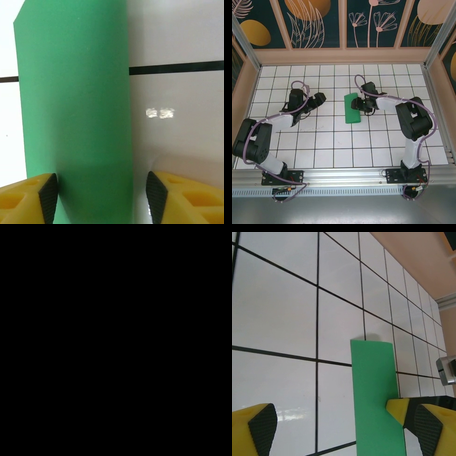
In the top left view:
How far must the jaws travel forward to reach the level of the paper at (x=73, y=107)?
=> Roughly 0.6 centimetres.
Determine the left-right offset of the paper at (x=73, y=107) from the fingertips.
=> 1.3 centimetres to the left.
